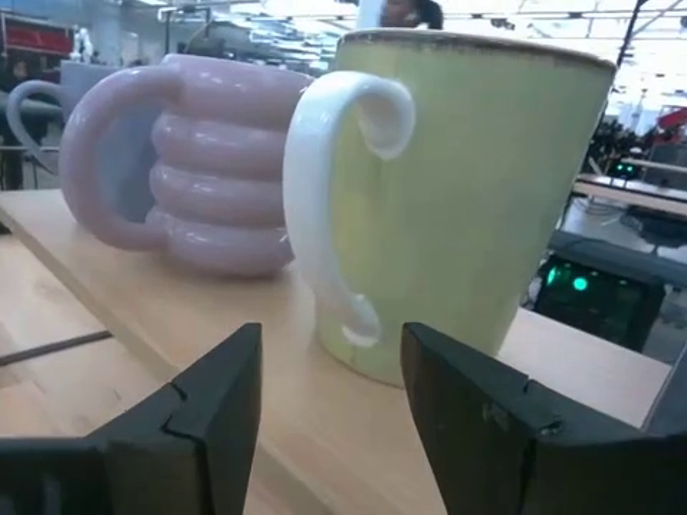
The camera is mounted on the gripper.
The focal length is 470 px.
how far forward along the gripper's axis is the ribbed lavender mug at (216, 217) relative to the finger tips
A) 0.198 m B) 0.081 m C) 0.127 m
C
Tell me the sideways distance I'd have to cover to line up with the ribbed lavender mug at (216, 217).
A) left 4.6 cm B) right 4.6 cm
A
